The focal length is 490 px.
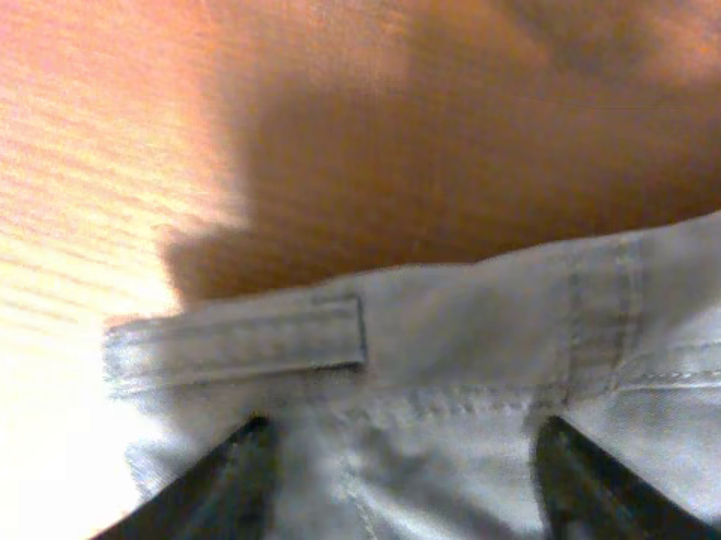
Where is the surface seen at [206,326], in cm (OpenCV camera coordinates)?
(-2.8, 1.0, 9.4)

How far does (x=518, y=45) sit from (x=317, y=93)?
0.141 feet

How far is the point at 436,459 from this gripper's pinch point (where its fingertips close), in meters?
0.012

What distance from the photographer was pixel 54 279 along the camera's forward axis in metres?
0.117

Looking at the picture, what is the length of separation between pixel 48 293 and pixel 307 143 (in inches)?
2.71

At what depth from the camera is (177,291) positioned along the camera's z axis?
0.116 metres

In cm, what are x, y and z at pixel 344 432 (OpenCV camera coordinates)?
(-0.3, 3.3, 10.0)

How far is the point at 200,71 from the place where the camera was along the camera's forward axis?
10.4 centimetres

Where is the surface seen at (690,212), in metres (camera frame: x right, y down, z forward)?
(0.075, -0.013, 0.104)

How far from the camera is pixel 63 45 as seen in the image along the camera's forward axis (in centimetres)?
10.4

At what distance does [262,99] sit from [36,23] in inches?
1.82

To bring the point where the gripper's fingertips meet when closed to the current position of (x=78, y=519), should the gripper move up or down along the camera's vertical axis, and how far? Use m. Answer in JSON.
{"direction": "down", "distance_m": 0.031}

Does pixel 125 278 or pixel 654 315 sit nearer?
pixel 654 315

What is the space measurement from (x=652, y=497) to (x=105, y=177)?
116 millimetres

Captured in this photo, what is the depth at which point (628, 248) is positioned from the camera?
0.304ft

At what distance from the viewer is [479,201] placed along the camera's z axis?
106mm

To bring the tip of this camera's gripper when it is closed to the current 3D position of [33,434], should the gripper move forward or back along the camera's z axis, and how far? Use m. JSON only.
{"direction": "forward", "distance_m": 0.032}

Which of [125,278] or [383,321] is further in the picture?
[125,278]

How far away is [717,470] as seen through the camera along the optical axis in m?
0.103

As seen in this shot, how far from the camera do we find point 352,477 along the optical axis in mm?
103

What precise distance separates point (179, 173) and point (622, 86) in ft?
0.318

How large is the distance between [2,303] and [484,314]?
0.357 ft

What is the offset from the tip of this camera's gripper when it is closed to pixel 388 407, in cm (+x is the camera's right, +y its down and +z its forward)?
(-0.2, -0.6, 0.2)

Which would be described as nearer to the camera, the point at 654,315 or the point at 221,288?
the point at 654,315

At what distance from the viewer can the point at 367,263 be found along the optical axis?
0.111 metres
